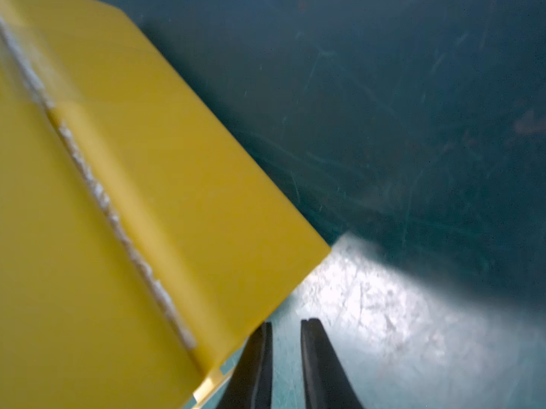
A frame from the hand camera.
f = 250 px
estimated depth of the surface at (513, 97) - 7.5 cm
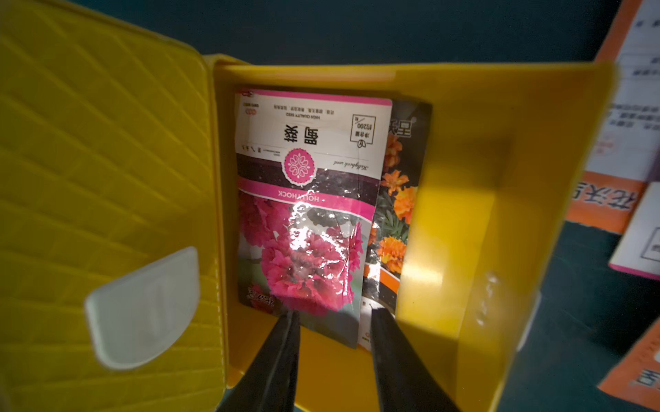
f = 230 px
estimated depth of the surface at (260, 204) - 17.4 cm
